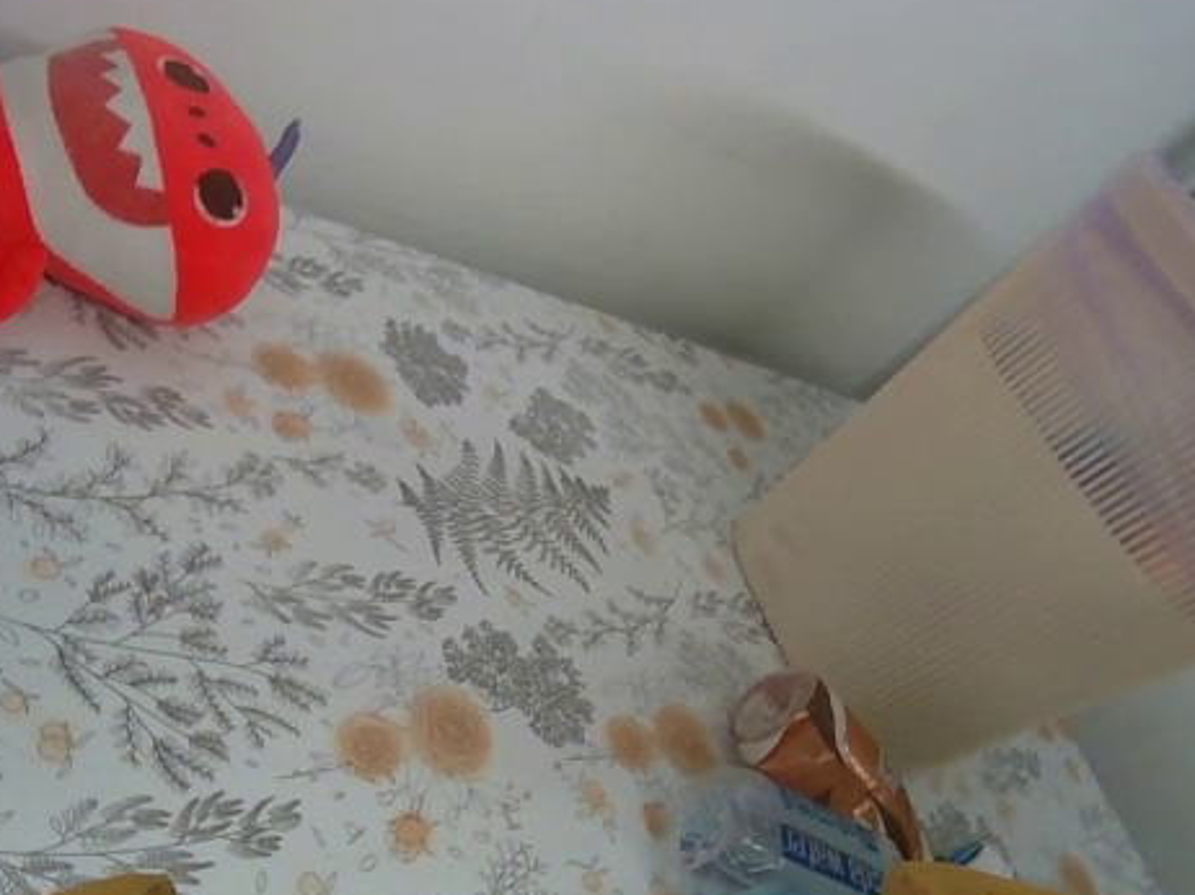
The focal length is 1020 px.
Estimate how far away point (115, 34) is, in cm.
42.2
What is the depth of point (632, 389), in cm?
70.0
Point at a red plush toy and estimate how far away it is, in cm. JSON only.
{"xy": [102, 166], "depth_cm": 38.9}
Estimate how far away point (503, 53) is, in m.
0.591
